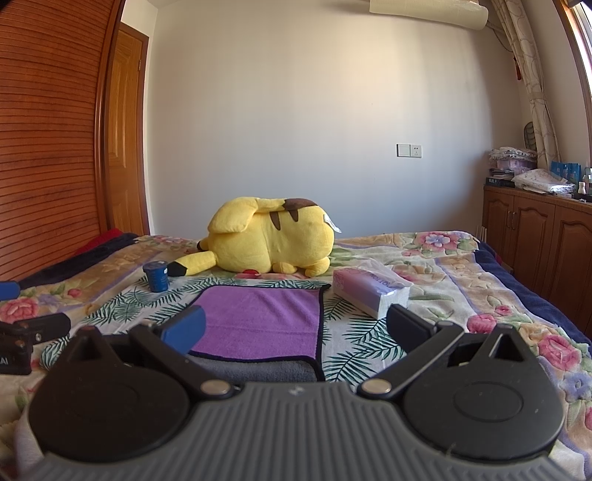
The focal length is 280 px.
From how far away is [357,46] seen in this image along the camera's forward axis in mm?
1476

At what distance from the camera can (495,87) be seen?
136.5 centimetres

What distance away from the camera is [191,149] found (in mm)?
1802

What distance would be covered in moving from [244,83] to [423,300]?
1752 mm

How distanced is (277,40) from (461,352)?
6.768 feet

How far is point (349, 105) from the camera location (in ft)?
5.250

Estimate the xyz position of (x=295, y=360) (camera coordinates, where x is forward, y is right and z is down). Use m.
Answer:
(0.350, -0.003, 0.159)

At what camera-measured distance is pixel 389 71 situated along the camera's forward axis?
1496mm

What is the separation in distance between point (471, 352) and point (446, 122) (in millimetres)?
1927

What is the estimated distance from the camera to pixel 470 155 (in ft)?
5.075

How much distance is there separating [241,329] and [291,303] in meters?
0.133

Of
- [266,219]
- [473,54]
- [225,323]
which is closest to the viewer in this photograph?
[225,323]

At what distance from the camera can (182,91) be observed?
1693mm

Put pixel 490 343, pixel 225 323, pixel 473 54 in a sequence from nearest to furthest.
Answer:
pixel 490 343
pixel 225 323
pixel 473 54

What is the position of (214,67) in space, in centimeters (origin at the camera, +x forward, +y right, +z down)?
(162.3, -60.1, -127.2)

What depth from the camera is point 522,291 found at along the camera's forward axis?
551mm

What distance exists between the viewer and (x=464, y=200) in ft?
5.354

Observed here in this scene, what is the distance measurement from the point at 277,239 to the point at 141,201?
5.169ft

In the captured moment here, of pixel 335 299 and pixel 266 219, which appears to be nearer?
pixel 335 299

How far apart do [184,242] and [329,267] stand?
64.3 centimetres

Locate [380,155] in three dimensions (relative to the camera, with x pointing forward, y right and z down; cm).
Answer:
(165.5, 53.7, -56.9)

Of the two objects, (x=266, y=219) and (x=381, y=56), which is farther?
(x=381, y=56)
